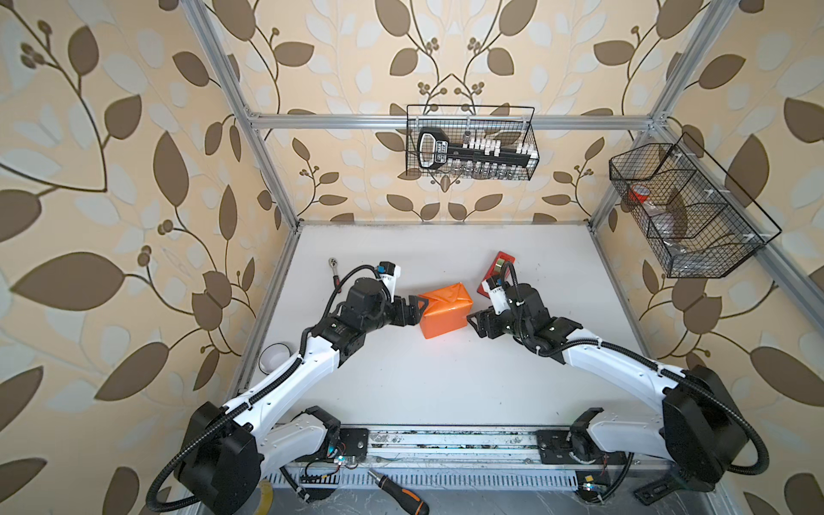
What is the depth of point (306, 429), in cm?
60.6
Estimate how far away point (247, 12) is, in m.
0.749
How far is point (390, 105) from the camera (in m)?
0.909
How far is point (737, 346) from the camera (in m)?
0.699
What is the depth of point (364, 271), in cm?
75.2
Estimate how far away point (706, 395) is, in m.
0.414
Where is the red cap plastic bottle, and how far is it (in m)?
(665, 221), 0.803 m
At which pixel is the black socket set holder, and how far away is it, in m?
(434, 148), 0.852 m
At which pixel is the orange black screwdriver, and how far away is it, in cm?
(405, 499), 67.2 cm
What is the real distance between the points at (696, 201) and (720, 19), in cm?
41.1
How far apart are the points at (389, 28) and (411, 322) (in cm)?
70.9
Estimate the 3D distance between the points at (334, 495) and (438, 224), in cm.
90.1
